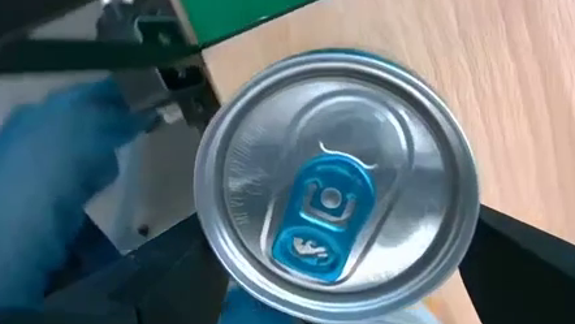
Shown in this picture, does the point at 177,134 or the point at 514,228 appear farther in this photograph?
the point at 177,134

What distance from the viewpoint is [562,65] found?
0.181 m

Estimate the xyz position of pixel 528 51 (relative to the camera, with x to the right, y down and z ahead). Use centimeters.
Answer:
(10.9, -5.0, 18.2)

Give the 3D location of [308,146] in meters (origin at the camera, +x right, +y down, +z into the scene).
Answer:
(0.004, -0.003, 0.080)

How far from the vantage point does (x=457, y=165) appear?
0.255ft

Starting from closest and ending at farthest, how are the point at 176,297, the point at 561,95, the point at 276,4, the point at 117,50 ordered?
1. the point at 176,297
2. the point at 117,50
3. the point at 561,95
4. the point at 276,4

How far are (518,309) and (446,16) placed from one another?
5.77 inches

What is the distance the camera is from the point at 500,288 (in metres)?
0.083

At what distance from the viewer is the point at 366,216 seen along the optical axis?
0.078 m

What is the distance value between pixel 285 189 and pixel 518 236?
1.82 inches

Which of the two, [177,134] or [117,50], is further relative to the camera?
[177,134]

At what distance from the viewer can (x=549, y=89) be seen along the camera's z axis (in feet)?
0.603

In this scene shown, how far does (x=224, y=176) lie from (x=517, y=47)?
0.162m

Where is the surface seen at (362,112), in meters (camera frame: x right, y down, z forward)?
(0.014, -0.009, 0.079)

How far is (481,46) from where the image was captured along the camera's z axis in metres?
0.186

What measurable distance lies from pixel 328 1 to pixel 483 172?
0.361ft

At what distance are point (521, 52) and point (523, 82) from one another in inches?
0.53

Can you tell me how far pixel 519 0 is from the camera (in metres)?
0.178

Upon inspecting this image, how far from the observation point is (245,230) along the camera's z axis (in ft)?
0.275

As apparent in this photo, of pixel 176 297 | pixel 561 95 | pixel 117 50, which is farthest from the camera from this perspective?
pixel 561 95

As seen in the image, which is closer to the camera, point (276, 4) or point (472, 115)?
point (472, 115)

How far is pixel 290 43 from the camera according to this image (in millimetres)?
203

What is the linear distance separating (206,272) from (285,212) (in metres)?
0.019
